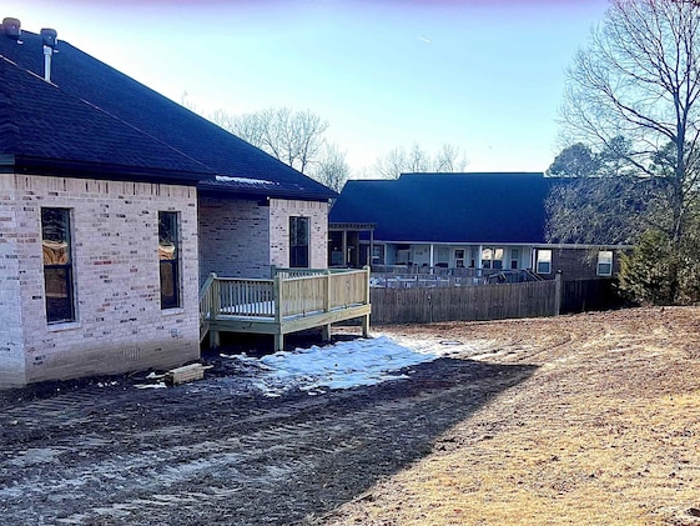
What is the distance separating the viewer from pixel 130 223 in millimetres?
10700

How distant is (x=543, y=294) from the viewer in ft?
77.8

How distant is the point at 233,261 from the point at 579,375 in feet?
31.9

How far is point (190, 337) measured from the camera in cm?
1202

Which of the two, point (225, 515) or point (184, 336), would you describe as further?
point (184, 336)

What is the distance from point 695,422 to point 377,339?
379 inches

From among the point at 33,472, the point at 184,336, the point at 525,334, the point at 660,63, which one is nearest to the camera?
the point at 33,472

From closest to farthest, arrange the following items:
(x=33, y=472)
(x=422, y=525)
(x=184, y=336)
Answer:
(x=422, y=525)
(x=33, y=472)
(x=184, y=336)

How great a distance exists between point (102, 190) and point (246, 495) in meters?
6.52

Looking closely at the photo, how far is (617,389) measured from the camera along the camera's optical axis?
9.44 m

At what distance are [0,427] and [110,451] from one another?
5.92 feet

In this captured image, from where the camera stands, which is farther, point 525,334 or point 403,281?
point 403,281

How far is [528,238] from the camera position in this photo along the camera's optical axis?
113 feet

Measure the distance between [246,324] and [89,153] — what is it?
500cm

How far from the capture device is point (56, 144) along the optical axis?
9.49 m

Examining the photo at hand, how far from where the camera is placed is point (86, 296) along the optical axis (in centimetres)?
1002

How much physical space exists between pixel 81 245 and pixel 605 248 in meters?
26.3

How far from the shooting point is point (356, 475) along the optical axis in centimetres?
625

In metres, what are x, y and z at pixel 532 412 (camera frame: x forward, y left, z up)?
(8.46, -2.57, -2.11)

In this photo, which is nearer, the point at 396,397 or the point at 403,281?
the point at 396,397

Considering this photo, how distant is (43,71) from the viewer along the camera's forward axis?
14696 mm

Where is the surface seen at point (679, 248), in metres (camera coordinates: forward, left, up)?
(22.82, -12.56, 0.57)

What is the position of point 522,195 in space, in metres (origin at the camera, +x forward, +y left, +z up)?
(37.29, -10.71, 4.19)
